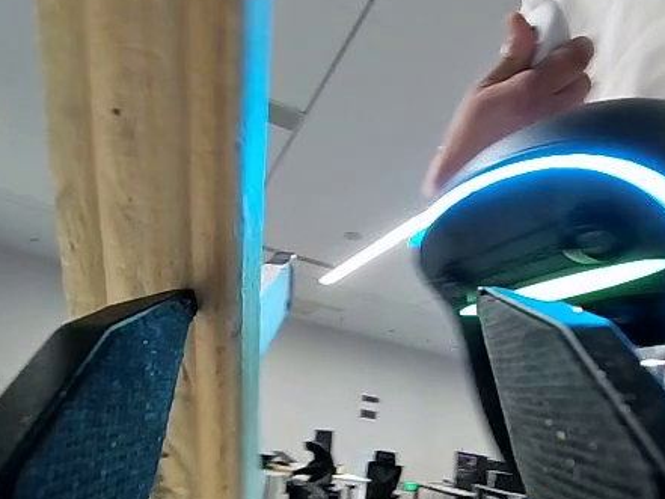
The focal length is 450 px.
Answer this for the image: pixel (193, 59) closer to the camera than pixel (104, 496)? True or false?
false
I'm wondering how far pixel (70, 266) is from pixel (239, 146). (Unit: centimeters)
About 4.9 centimetres.
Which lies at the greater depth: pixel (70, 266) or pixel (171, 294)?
Probably pixel (70, 266).
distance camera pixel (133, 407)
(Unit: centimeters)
Roughly 7.1 centimetres from the viewpoint.
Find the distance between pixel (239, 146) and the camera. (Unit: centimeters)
Estimated at 9.3 centimetres.
